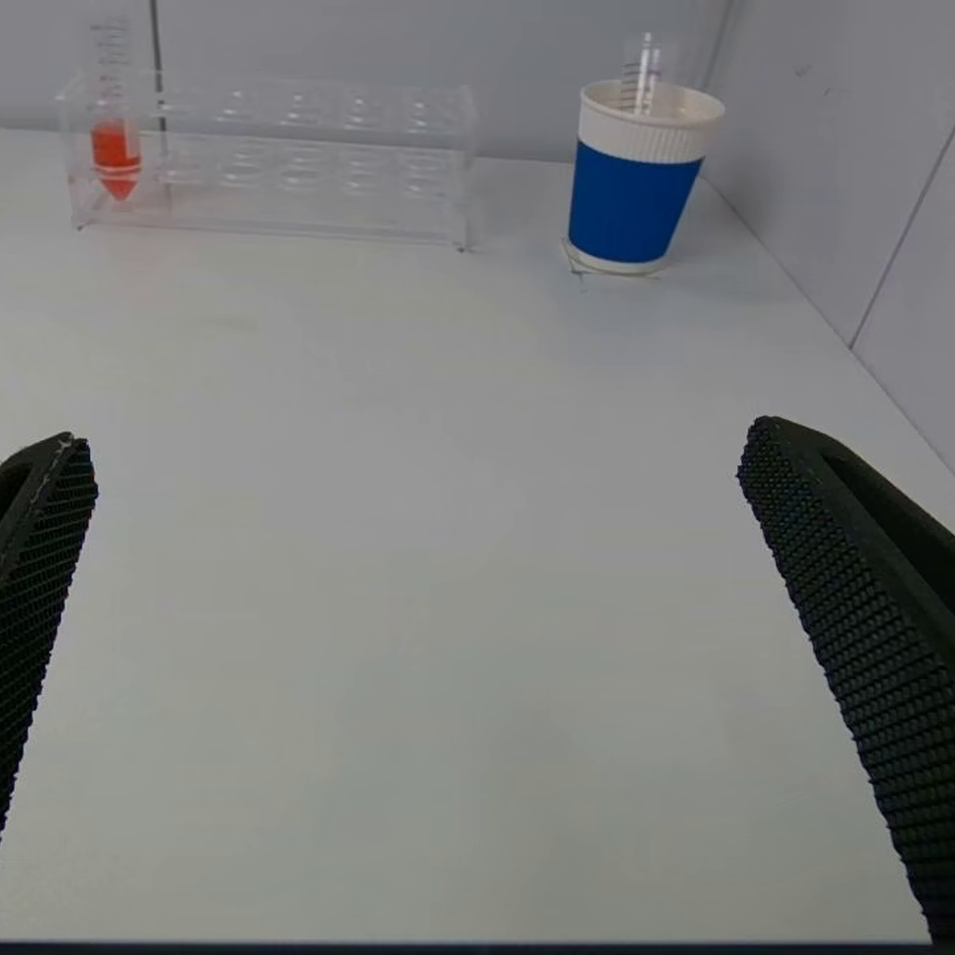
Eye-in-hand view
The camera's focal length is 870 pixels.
width of the paper cup at [642, 150] in scene	0.063 meters
the paper cup at [642, 150] maximum length	0.088 meters
the paper cup at [642, 150] z-depth	0.450 meters
